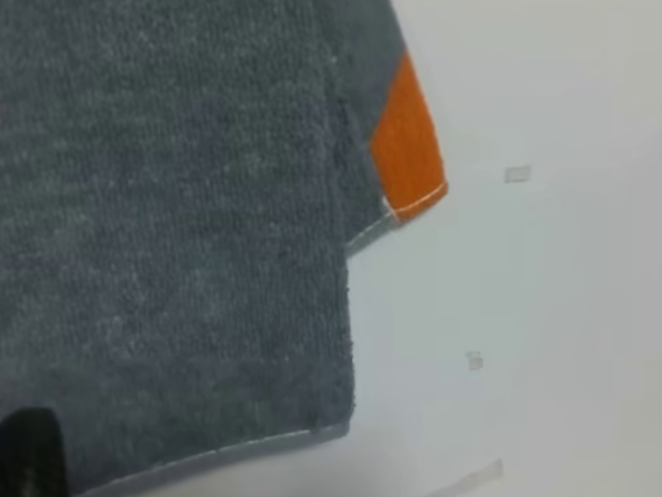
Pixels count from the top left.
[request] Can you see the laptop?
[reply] no
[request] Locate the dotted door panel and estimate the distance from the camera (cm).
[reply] I can't find the dotted door panel in this picture.
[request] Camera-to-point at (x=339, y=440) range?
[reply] Looking through the camera, the point at (x=339, y=440) is about 28.6 centimetres away.
